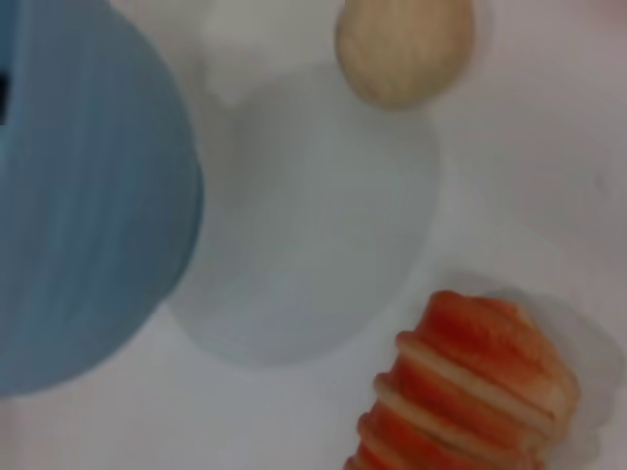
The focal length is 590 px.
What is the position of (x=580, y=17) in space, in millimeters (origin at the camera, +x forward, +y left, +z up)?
(240, -104, 88)

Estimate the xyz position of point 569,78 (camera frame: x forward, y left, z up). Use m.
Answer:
(0.236, -0.098, 0.062)

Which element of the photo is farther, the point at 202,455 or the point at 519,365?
the point at 202,455

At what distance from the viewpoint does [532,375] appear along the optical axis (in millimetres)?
177

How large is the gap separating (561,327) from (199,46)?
250mm

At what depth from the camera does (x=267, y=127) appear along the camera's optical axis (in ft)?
1.00

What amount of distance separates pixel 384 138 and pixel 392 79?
0.03 meters

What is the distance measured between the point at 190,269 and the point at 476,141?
153 millimetres

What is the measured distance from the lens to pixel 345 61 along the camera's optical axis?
0.830 feet

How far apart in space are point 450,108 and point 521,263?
0.08 metres

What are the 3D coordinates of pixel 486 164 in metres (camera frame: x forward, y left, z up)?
(0.242, -0.068, 0.029)

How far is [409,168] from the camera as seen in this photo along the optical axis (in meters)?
0.26

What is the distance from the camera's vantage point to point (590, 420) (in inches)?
7.83

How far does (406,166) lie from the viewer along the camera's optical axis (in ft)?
0.85

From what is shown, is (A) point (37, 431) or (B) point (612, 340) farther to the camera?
(A) point (37, 431)

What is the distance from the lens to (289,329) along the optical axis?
0.867 ft

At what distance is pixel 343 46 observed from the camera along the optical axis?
0.25 meters

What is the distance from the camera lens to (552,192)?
0.743 feet

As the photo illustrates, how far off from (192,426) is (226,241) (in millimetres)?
88
